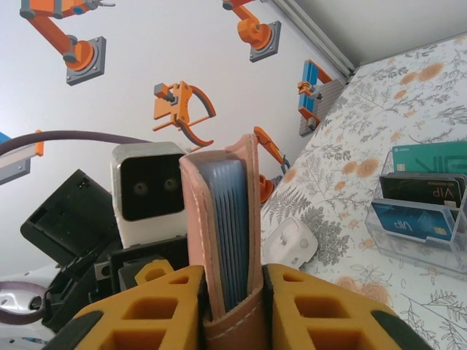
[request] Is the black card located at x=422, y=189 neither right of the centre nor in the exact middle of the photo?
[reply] no
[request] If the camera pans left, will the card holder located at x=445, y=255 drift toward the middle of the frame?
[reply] no
